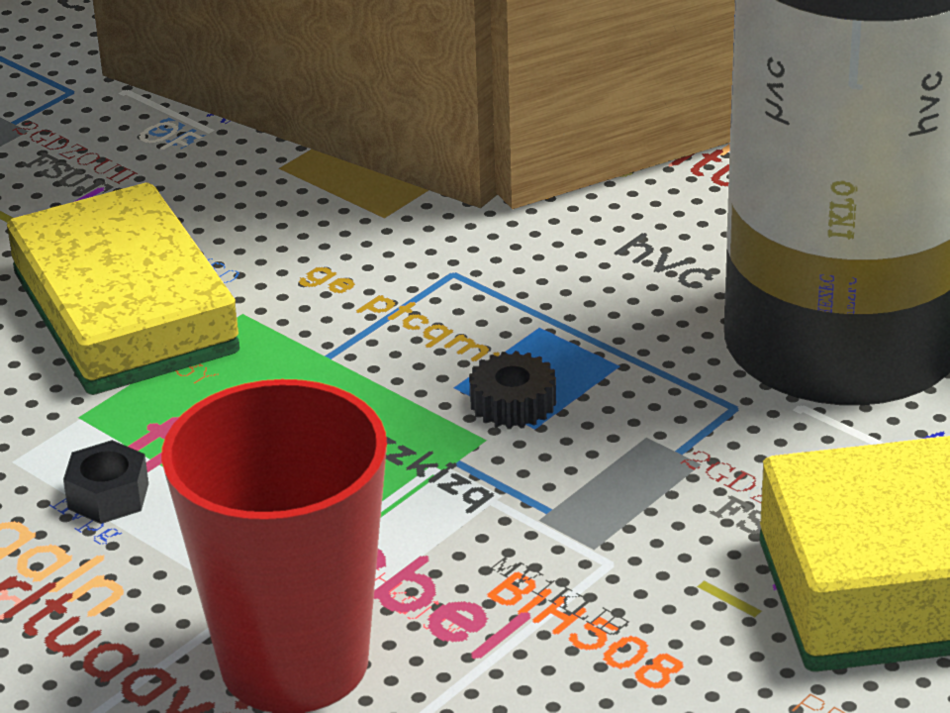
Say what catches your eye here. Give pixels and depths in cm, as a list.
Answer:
- sponge (123,287): 95.1 cm
- nut (106,481): 87.8 cm

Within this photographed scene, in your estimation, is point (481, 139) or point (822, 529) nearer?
point (822, 529)

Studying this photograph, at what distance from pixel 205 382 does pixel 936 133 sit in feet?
0.913

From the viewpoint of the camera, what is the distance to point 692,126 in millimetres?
1049

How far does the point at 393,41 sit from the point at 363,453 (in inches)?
10.67

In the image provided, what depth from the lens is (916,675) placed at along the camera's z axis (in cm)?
81.0

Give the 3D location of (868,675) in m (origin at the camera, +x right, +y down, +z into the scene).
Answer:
(0.123, 0.100, 0.811)

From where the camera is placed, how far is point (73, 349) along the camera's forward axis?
0.939m

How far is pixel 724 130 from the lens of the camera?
1.059 m

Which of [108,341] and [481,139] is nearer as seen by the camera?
[108,341]

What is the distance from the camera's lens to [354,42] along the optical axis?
1.027 m

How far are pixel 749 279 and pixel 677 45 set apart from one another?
14.4 cm

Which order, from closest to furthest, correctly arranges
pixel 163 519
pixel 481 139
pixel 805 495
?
pixel 805 495 → pixel 163 519 → pixel 481 139

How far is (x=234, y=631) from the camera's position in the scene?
2.572 feet

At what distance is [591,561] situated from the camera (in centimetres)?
85.8

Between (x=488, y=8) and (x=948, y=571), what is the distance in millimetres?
311

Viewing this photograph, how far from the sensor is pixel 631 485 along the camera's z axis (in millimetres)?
890

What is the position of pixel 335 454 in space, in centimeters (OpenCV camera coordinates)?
(-4.3, 3.0, 80.2)
